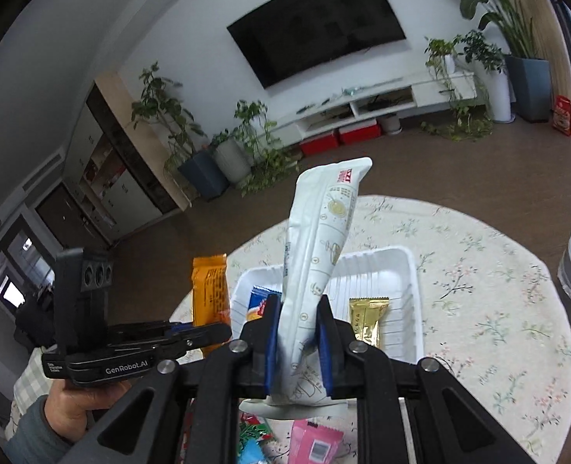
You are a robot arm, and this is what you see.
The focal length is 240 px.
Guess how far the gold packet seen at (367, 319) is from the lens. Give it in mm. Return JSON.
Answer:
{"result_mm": 239}
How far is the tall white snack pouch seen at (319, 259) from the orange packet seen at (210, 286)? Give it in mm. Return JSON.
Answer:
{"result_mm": 131}
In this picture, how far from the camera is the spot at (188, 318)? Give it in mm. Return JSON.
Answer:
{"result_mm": 431}
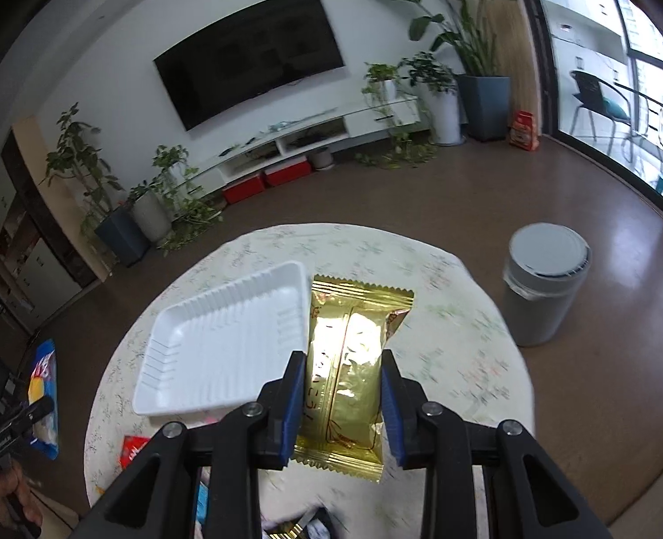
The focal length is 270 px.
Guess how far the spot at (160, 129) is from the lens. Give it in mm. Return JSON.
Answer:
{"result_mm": 1700}
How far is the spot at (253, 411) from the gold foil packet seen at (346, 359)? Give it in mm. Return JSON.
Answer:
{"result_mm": 47}
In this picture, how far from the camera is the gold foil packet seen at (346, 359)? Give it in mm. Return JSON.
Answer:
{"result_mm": 109}
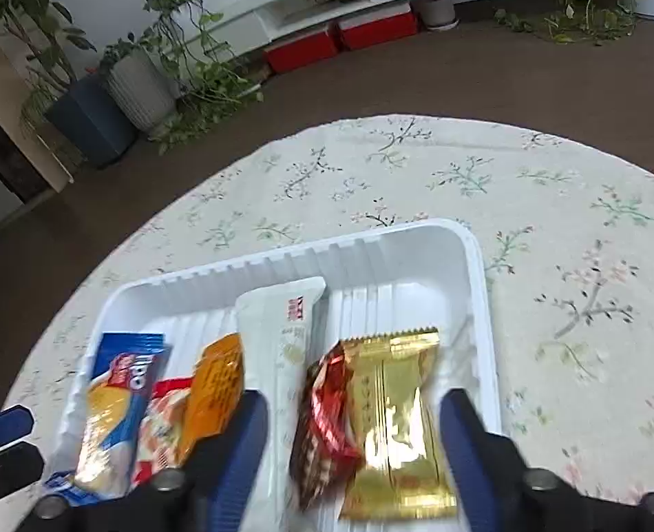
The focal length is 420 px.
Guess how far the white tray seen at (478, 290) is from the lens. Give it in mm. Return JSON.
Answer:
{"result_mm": 185}
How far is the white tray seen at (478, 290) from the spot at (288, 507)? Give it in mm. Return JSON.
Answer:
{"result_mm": 127}
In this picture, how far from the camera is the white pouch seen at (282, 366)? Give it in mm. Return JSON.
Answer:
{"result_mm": 190}
